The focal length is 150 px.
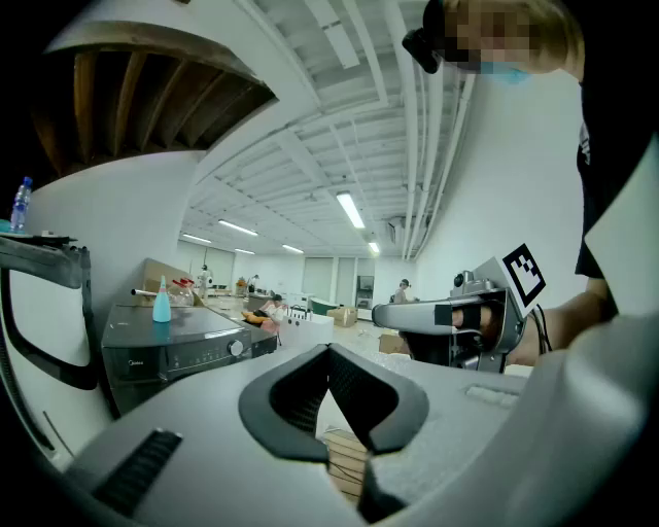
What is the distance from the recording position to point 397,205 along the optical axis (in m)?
2.659

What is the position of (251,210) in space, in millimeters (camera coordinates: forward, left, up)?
(3434, 1855, 1328)

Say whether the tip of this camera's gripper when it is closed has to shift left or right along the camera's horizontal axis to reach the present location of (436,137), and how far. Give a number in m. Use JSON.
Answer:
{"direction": "right", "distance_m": 0.827}

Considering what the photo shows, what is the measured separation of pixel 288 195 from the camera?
266.6cm

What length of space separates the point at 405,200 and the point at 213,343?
9.980ft

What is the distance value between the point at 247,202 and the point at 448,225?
3588 millimetres

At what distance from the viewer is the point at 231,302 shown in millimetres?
5680

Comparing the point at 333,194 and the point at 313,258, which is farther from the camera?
the point at 313,258

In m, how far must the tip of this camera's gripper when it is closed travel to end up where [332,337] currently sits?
3.925

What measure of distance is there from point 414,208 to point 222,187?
138.13 inches

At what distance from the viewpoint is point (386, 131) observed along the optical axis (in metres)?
1.234

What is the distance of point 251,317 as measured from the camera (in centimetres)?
262.8

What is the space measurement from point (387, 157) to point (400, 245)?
336.5 centimetres

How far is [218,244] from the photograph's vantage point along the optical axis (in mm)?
4981

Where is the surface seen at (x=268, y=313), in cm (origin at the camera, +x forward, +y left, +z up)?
(290.6, 119.4, -97.2)

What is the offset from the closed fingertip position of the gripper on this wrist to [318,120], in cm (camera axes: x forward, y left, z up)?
(88.9, 8.5, 123.8)

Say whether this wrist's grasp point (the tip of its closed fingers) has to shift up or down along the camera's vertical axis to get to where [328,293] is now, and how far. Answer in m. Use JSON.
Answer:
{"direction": "down", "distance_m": 0.970}

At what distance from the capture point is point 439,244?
2287 millimetres

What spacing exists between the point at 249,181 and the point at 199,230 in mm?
3895

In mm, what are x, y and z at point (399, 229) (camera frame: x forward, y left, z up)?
(3156, -1545, 784)

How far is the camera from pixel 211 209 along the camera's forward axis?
3405 millimetres

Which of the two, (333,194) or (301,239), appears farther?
(301,239)

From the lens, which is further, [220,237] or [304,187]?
[220,237]

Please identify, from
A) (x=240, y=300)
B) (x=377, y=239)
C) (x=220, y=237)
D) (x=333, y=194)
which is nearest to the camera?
(x=333, y=194)

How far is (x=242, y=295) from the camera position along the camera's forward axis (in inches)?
220.58

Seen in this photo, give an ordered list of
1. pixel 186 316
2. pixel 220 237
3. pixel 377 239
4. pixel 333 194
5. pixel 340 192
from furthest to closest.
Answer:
pixel 220 237, pixel 377 239, pixel 333 194, pixel 340 192, pixel 186 316

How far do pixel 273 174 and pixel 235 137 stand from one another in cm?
101.1
